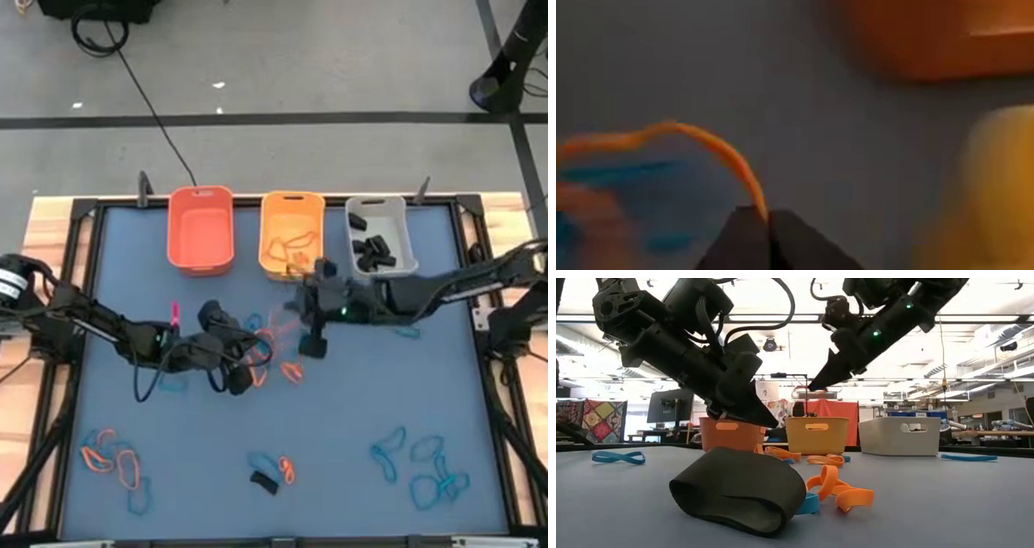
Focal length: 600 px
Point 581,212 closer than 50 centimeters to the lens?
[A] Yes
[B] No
[A]
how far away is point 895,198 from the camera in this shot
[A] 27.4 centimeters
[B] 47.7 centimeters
[A]
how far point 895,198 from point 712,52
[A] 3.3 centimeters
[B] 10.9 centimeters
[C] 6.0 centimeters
[B]
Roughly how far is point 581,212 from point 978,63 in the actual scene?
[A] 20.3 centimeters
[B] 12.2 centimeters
[A]
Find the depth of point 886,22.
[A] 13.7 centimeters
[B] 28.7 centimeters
[B]
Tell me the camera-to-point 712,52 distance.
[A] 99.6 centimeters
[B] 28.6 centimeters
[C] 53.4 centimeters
[B]
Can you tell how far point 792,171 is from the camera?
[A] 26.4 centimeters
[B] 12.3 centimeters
[A]
